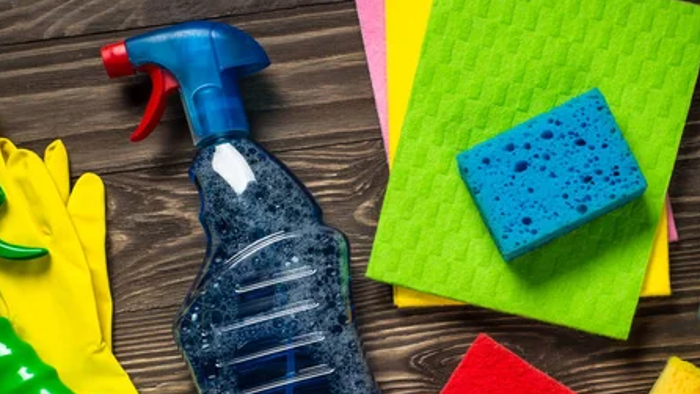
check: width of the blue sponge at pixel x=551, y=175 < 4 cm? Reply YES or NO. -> NO.
